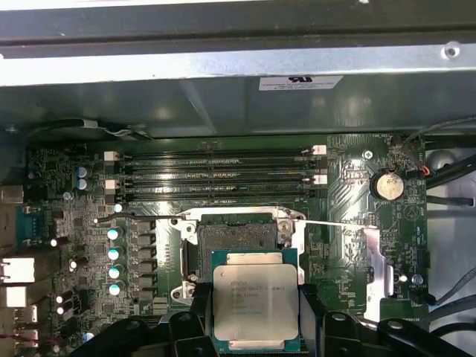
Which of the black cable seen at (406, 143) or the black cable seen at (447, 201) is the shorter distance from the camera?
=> the black cable seen at (406, 143)
